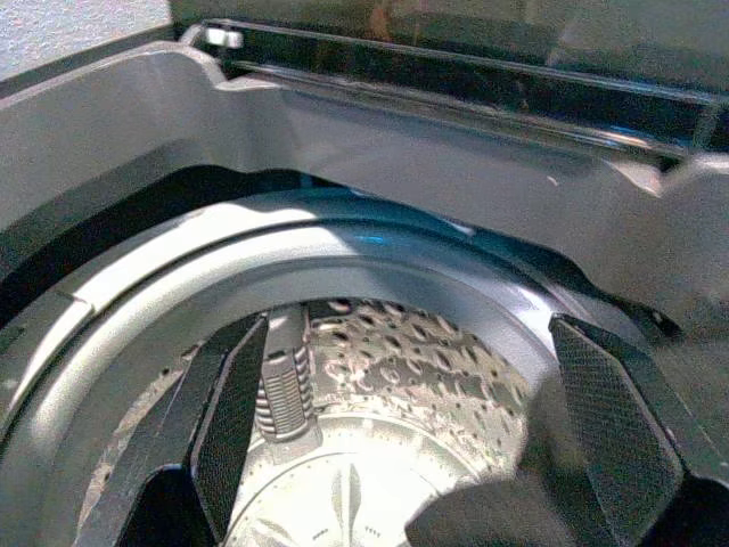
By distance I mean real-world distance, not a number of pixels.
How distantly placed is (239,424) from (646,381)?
73mm

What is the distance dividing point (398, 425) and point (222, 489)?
1.764ft

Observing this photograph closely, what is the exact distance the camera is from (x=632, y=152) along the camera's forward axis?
222 mm

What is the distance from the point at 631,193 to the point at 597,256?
0.041 m

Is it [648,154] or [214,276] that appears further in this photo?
[214,276]

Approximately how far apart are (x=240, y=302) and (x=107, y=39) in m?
0.220

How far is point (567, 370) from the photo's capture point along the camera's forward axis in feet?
0.340

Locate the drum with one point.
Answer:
[342,479]

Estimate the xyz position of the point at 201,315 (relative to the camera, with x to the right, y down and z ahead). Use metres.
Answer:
(-0.137, 0.041, 0.384)

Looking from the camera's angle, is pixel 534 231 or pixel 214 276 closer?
pixel 534 231

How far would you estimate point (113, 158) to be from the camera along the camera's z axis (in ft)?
1.033

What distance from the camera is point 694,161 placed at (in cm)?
20.5

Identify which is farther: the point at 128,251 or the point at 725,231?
the point at 128,251

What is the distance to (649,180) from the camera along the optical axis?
21.5 centimetres

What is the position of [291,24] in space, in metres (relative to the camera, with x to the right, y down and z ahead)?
(-0.049, -0.161, 0.306)

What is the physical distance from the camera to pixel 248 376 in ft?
0.304

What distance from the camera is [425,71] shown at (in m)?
0.263

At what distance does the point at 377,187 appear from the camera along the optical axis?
0.316m
